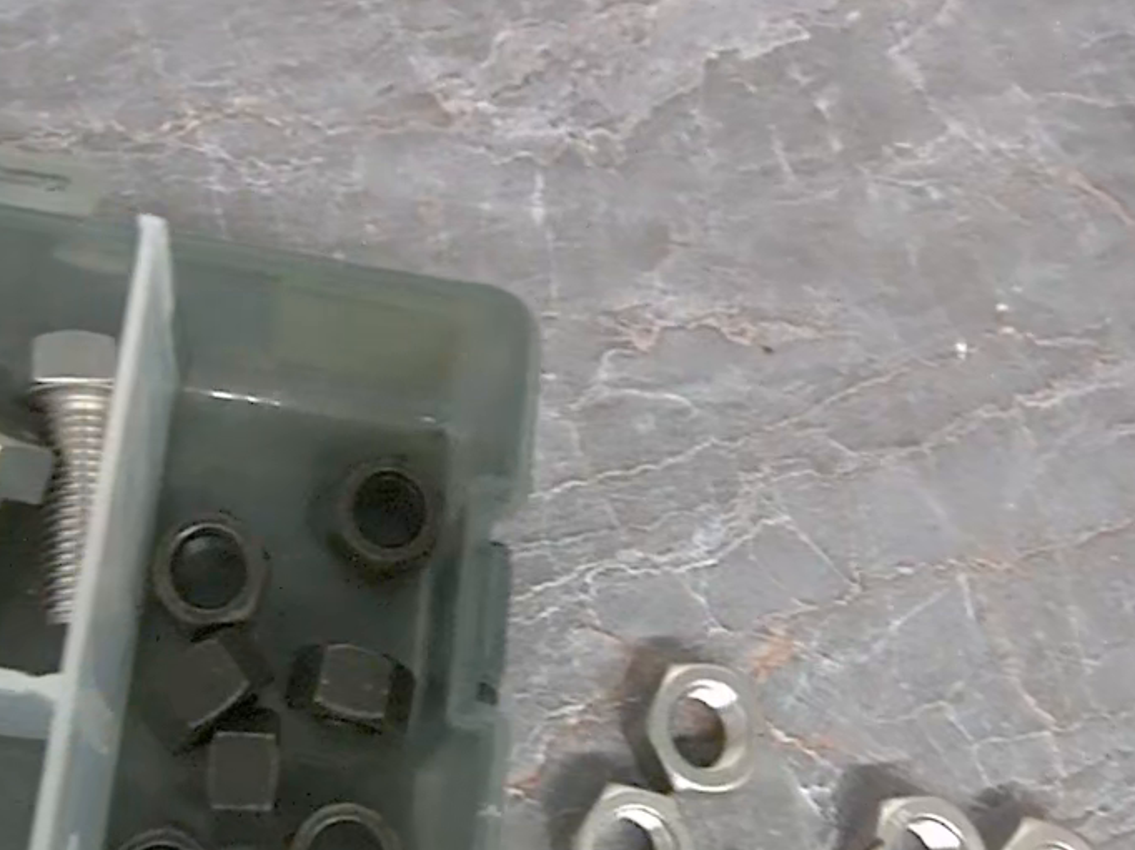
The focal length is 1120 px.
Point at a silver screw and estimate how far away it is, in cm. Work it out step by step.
Pixel: (65, 360)
Endpoints: (61, 622), (74, 332)
Apparent size = √((74 - 61)² + (622 - 332)²) = 290 px
Actual size ≈ 4.9 cm
Depth = focal length × actual size / apparent size = 1120 × 4.9 / 290 = 18.9 cm
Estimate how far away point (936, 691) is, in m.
0.239
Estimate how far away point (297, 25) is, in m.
0.256
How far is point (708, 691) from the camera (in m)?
0.221
